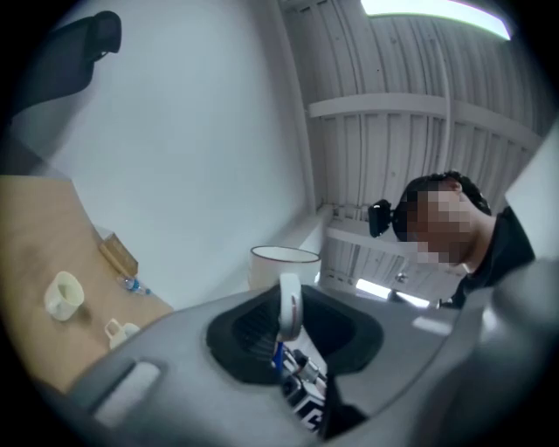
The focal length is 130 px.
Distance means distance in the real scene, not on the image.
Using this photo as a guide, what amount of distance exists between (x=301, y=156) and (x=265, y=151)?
545 mm

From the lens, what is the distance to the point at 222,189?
84.9cm

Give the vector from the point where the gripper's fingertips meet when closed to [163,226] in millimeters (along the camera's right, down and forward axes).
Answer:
(-704, -22, 496)

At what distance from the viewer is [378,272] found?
2032 millimetres

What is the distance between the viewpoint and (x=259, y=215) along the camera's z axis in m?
1.158

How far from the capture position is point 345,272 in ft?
8.335

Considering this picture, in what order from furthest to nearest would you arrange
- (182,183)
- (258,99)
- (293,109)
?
(293,109), (258,99), (182,183)

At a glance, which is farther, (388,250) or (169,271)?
(388,250)

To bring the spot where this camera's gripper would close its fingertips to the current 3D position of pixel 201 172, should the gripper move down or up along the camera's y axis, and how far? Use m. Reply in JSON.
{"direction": "up", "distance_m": 0.359}

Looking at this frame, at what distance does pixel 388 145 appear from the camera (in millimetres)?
1130

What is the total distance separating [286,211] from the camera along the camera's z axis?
1442 millimetres

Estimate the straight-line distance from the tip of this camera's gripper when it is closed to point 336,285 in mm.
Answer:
3433

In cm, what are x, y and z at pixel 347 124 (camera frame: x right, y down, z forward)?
(75.2, -115.0, 125.7)

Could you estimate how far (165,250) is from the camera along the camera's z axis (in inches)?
24.71

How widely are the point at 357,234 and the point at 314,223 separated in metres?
0.631

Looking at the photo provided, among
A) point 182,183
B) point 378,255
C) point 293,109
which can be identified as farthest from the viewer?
point 378,255

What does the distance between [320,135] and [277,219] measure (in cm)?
116.4

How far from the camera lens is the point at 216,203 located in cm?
83.8

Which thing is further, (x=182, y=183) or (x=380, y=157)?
(x=380, y=157)

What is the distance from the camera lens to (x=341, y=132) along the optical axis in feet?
4.403

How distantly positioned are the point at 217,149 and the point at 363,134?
154.7 centimetres

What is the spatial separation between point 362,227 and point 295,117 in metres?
1.659

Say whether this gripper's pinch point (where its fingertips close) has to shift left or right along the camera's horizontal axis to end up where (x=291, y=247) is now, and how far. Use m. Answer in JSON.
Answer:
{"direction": "right", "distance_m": 0.075}

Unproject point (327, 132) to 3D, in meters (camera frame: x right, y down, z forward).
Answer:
(0.562, -1.132, 1.432)

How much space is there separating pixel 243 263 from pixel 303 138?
141.5 cm

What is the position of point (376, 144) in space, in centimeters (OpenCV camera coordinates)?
(107.7, -89.0, 120.0)

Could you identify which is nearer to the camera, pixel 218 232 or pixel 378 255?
pixel 218 232
